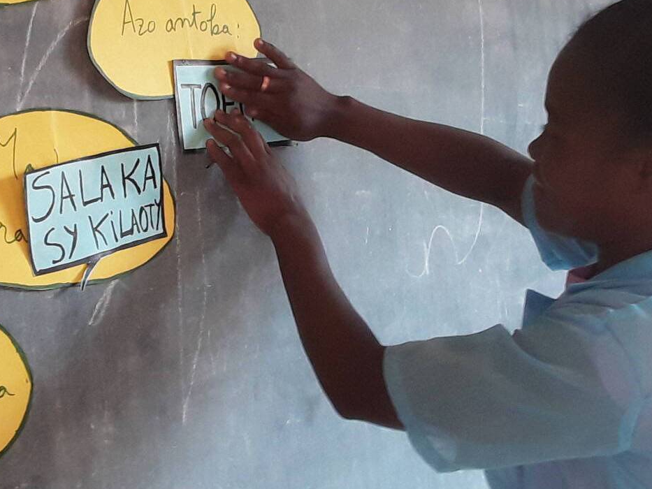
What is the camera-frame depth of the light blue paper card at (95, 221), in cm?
81.7
